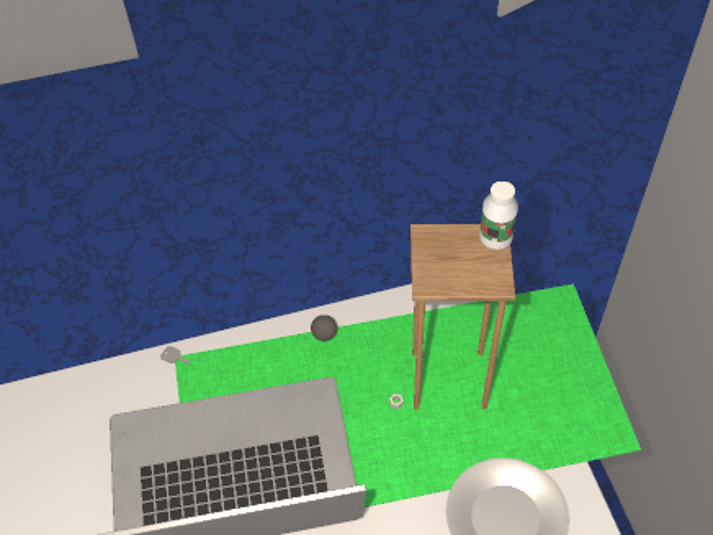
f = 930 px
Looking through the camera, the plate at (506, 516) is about 1.30 meters away.
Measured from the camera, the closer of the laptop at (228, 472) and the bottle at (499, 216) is the bottle.
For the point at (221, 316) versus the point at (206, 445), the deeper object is the point at (221, 316).
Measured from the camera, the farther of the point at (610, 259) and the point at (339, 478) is the point at (610, 259).
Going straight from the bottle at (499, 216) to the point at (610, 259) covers 1.33 meters.
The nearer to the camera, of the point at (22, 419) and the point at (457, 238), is the point at (457, 238).
